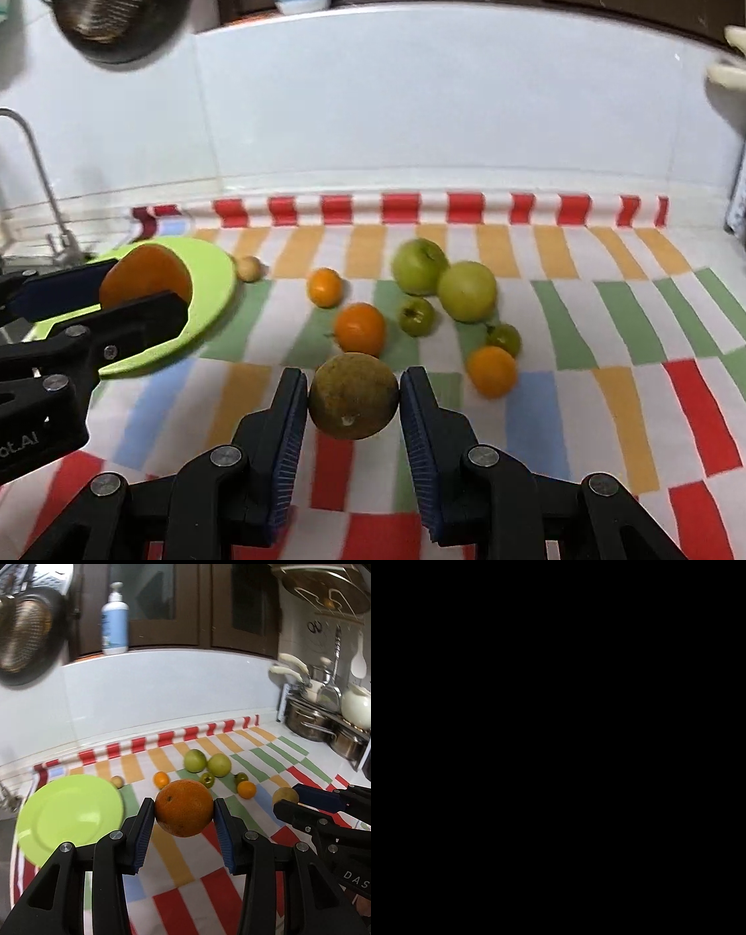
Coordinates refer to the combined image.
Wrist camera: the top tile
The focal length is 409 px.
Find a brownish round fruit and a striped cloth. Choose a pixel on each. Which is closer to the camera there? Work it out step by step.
Brownish round fruit: pixel (354, 396), depth ≈ 10.8 cm
Striped cloth: pixel (646, 411), depth ≈ 22.6 cm
Compare the depths: 10.8 < 22.6
Answer: brownish round fruit
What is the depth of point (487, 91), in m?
0.40
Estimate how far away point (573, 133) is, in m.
0.41
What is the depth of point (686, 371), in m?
0.24
